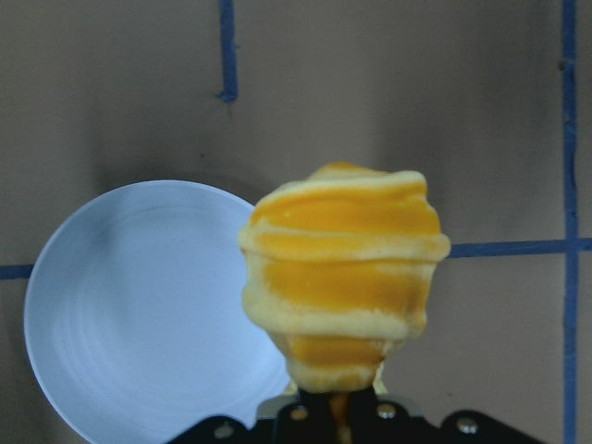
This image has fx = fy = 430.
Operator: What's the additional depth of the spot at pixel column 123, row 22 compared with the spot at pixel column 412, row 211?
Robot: Around 179 mm
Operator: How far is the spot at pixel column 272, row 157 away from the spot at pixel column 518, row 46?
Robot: Around 192 mm
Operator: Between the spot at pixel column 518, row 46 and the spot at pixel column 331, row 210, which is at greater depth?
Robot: The spot at pixel column 518, row 46
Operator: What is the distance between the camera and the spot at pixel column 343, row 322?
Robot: Around 120 mm
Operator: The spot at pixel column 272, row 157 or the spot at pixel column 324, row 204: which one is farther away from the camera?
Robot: The spot at pixel column 272, row 157
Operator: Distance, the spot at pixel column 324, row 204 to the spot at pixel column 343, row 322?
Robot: Around 33 mm
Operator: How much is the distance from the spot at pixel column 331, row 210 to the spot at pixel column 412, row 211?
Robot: Around 22 mm
